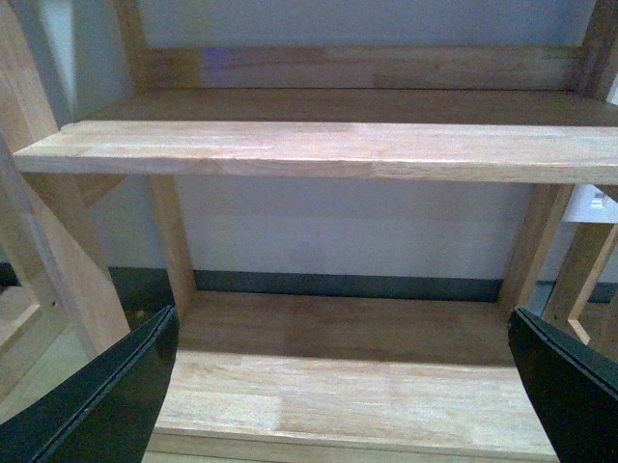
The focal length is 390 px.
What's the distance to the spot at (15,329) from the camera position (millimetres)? 735 mm.
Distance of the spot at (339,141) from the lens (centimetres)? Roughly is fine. 35 cm, roughly.
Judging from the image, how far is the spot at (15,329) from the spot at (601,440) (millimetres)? It comes to 920 mm.
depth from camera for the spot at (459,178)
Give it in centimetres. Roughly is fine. I'd say 32 cm.
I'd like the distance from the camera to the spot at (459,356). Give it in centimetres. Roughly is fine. 65 cm from the camera.
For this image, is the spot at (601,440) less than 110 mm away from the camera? Yes
